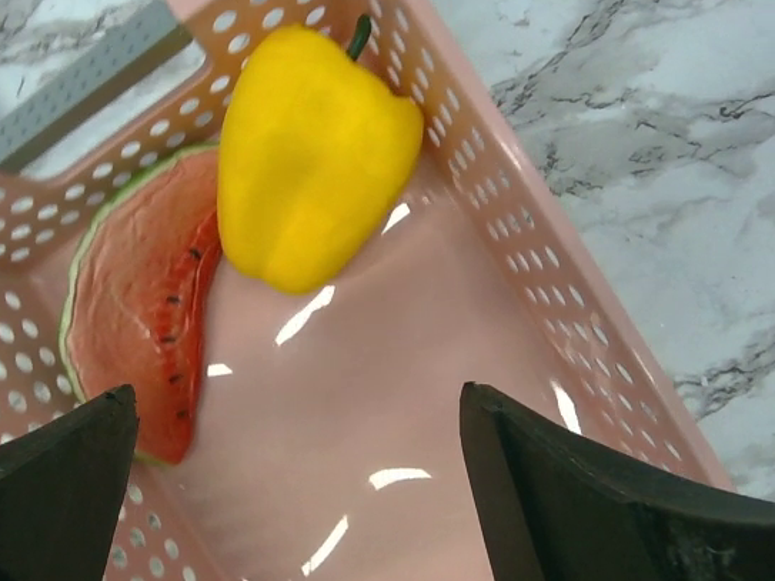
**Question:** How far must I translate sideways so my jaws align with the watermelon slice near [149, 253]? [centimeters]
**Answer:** 6.6 to the left

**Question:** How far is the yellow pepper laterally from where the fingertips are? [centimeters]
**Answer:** 0.5 to the right

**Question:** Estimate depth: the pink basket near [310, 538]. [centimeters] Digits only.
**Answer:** 26.6

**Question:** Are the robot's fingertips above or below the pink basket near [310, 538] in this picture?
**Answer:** above

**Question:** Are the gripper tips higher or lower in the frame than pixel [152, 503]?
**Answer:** higher

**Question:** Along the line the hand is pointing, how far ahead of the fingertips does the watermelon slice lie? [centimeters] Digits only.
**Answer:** 9.4

